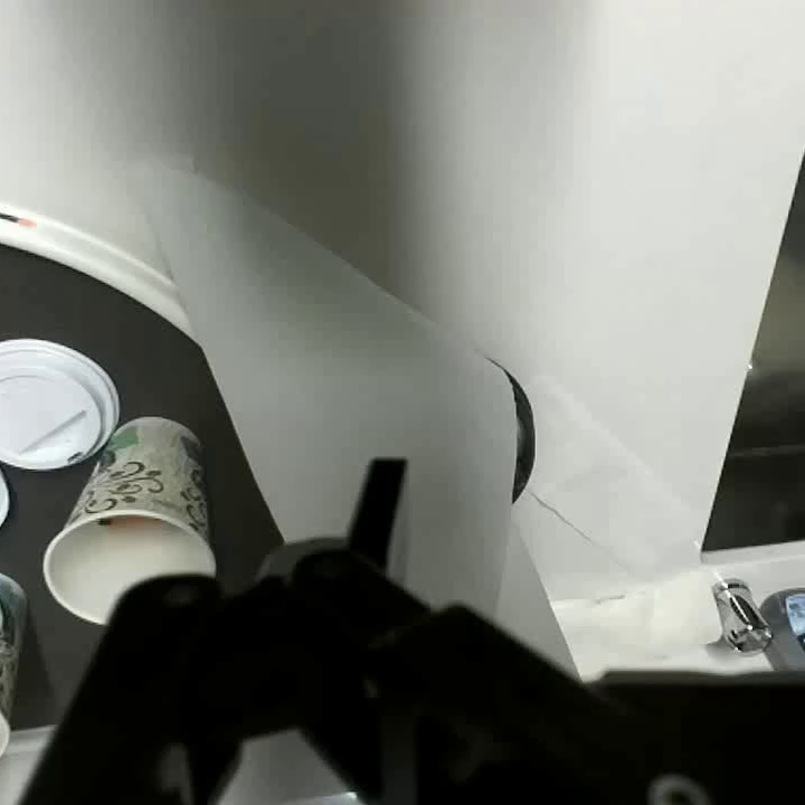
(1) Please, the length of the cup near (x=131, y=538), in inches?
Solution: 5 inches.
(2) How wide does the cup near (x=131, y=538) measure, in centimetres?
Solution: Somewhere near 8 centimetres.
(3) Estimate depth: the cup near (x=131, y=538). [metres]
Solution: 0.47 metres from the camera.
